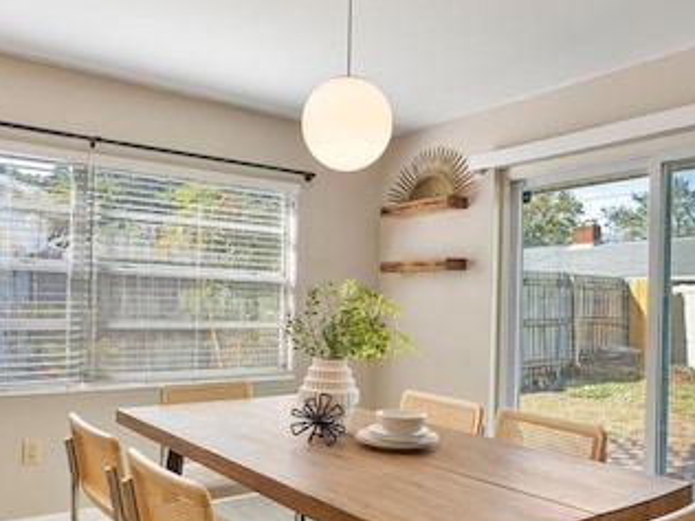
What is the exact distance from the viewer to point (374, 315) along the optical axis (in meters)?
2.21

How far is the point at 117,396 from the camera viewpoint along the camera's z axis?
3.55 metres

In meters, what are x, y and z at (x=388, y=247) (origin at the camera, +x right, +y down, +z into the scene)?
(0.28, -0.08, 4.59)

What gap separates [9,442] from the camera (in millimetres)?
3205

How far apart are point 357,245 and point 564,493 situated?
3.08 m

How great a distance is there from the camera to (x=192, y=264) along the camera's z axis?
12.6ft

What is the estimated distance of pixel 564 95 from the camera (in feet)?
11.7

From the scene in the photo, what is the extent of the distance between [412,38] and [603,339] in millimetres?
1788

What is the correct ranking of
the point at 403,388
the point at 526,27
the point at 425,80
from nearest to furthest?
the point at 526,27, the point at 425,80, the point at 403,388

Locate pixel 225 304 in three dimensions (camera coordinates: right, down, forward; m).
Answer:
(-0.74, 0.27, 3.95)

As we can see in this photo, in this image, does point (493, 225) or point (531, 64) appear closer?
point (531, 64)

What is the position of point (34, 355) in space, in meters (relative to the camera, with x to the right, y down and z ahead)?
(-1.59, 0.48, 3.30)

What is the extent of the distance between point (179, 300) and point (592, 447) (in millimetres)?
2466

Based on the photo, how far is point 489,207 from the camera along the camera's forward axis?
392 cm

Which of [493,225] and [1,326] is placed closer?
[1,326]

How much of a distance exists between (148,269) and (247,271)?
24.3 inches

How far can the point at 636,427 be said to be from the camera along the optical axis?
319 centimetres

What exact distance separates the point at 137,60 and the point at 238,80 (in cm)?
52

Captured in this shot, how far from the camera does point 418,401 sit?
2.77 metres

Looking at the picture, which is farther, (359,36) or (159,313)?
(159,313)

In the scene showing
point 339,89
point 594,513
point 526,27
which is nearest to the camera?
point 594,513

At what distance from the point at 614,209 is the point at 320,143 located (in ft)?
6.26

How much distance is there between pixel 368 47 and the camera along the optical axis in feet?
10.2
